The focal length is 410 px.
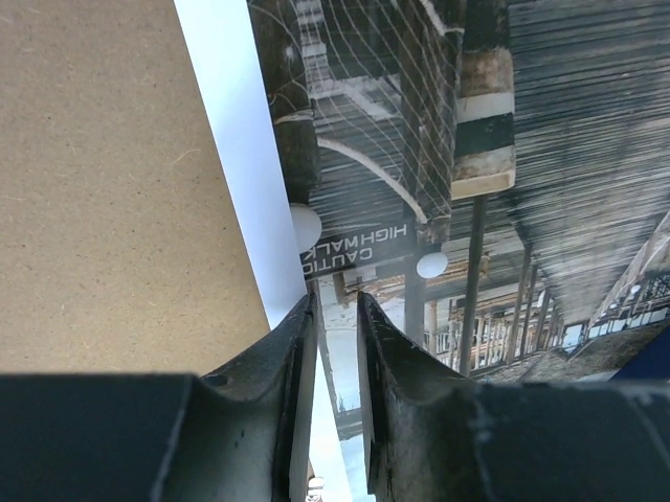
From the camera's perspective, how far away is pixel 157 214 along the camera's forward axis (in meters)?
0.13

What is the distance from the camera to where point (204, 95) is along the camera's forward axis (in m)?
0.12

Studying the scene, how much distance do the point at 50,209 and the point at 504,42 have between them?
0.15 m

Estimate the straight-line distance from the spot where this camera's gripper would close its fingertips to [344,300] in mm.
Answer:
11

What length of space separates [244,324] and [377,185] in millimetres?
75

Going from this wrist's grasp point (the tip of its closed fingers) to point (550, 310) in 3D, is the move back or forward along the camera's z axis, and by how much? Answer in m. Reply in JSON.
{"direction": "forward", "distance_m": 0.036}

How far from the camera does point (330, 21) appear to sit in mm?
110

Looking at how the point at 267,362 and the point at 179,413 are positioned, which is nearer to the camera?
the point at 179,413

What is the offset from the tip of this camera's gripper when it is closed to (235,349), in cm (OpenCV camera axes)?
(-4.1, 2.0, 1.7)

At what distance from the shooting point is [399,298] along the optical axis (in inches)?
6.46

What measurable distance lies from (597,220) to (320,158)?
0.12 m

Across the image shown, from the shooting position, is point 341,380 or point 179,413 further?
point 341,380

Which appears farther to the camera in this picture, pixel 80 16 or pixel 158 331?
pixel 158 331

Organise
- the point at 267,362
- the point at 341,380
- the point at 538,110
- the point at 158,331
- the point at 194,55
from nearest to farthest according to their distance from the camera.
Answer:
the point at 267,362, the point at 194,55, the point at 538,110, the point at 158,331, the point at 341,380

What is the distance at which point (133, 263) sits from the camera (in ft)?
0.46

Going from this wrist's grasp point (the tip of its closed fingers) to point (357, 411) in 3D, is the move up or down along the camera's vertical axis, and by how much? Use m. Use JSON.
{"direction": "down", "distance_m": 0.056}

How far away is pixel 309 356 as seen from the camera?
0.305 ft

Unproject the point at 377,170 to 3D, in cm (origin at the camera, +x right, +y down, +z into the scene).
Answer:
(1.2, -2.7, 13.5)

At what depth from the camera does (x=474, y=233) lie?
154 mm

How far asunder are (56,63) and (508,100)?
130 mm

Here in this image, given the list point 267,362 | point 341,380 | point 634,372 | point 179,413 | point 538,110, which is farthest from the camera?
point 634,372

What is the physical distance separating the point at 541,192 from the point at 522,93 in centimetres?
3.9

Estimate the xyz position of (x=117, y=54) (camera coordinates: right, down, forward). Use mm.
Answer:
(-60, -53, 109)

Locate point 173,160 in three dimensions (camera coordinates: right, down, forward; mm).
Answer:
(-52, -28, 125)

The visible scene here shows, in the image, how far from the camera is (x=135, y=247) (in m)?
0.14

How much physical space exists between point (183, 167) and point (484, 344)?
0.15 metres

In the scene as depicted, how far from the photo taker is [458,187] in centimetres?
14.3
